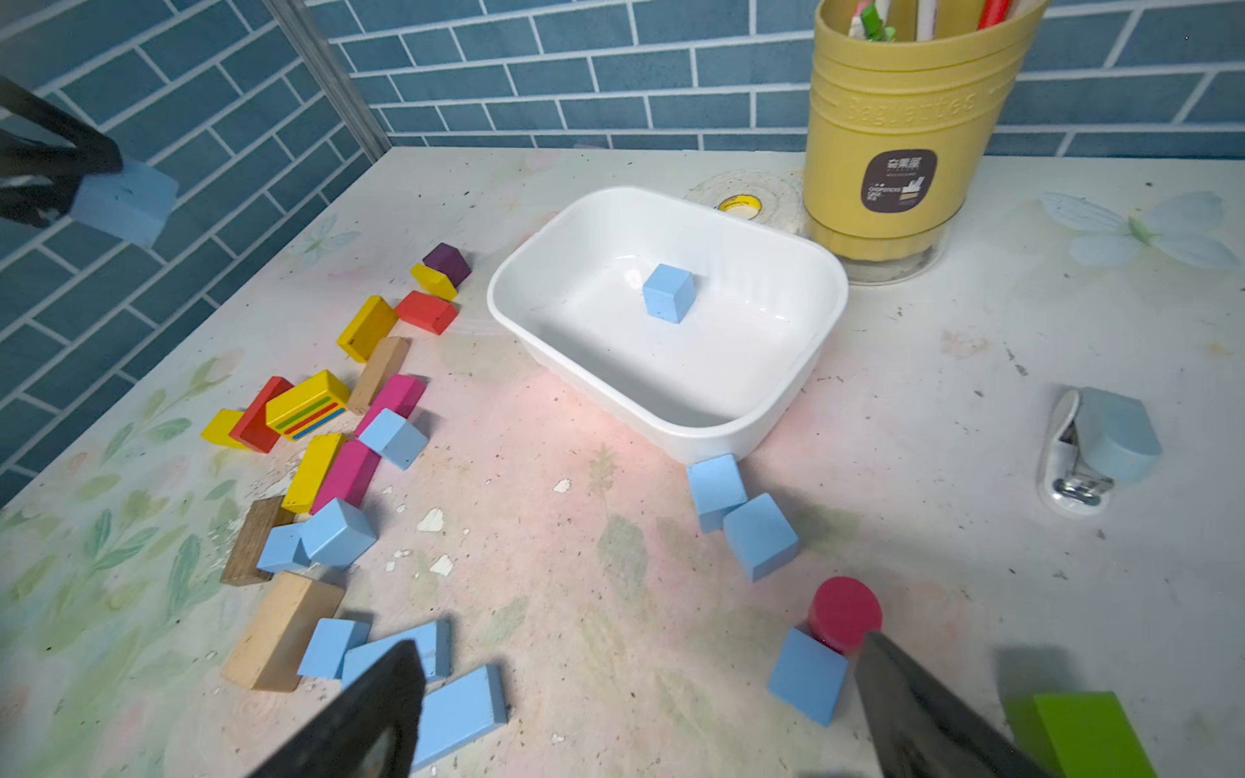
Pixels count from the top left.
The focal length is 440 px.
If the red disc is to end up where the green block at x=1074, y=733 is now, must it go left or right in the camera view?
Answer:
right
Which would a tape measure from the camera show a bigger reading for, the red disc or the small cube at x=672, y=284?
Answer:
the small cube
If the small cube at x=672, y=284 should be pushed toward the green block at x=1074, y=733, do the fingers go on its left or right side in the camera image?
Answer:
left
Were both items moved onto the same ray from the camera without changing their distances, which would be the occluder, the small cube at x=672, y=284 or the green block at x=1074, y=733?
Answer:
the green block
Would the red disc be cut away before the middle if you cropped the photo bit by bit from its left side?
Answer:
no
